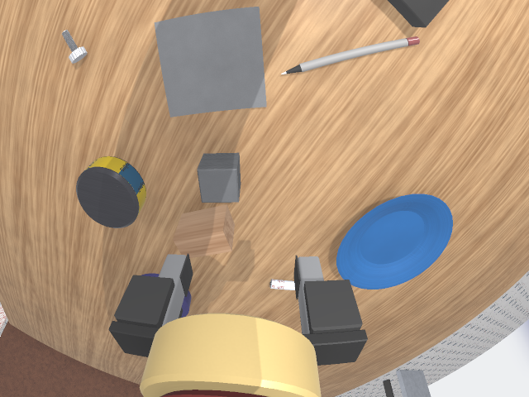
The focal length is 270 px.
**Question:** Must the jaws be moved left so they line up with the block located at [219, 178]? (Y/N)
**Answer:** Y

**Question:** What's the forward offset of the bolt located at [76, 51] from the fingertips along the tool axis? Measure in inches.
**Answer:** about 5.0 inches

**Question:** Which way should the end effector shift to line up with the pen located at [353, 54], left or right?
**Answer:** right

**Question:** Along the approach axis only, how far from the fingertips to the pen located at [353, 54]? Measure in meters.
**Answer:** about 0.142 meters

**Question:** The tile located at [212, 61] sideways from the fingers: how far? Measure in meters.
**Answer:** 0.035 meters left

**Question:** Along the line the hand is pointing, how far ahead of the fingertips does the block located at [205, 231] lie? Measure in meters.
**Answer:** about 0.117 meters

